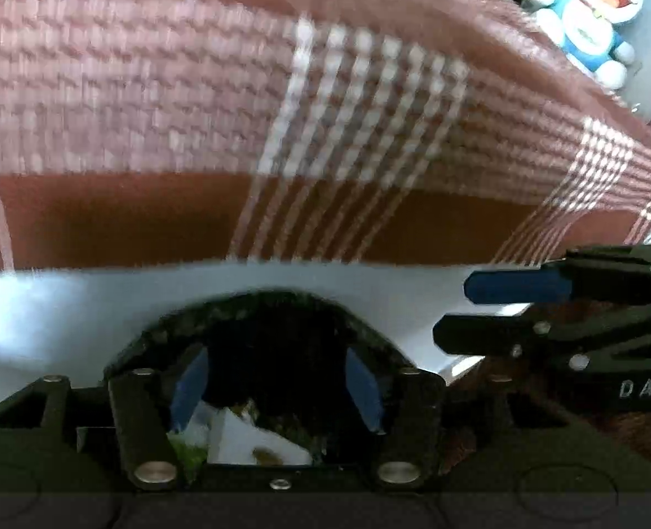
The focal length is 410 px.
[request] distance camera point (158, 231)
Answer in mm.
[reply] 201 mm.
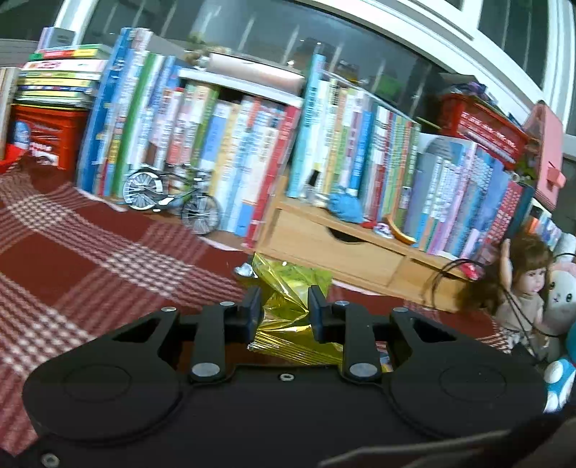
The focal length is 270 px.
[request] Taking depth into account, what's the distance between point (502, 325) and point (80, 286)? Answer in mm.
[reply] 642 mm.
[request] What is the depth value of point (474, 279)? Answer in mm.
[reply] 423 mm.
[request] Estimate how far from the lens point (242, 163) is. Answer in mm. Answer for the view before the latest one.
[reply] 182 mm.
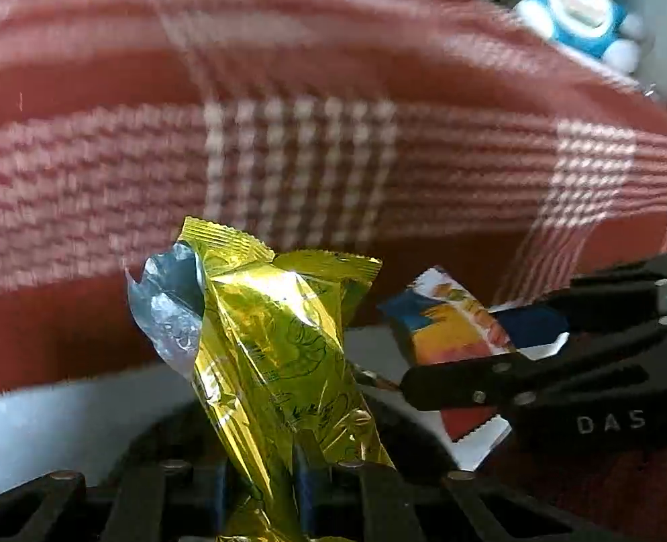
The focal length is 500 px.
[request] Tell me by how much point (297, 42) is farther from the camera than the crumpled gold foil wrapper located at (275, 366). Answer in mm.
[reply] 154 mm.
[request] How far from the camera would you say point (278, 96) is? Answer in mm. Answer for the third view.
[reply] 208 mm.
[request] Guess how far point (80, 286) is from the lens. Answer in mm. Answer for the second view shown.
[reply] 196 mm.
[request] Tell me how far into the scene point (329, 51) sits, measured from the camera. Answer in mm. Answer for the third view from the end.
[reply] 152 mm.
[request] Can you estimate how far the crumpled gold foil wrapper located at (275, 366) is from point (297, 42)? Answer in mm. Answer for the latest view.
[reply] 225 mm.
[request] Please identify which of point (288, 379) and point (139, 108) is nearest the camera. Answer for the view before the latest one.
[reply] Point (288, 379).
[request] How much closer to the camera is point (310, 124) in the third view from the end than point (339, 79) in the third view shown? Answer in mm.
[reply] 62 mm.
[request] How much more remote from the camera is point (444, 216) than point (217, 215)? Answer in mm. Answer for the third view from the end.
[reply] 49 mm.
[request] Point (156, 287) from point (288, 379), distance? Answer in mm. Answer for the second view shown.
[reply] 234 mm.
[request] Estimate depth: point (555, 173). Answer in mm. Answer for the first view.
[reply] 255 mm.
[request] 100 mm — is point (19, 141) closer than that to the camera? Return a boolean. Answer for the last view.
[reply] False
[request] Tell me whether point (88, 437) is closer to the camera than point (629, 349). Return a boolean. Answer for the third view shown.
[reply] False
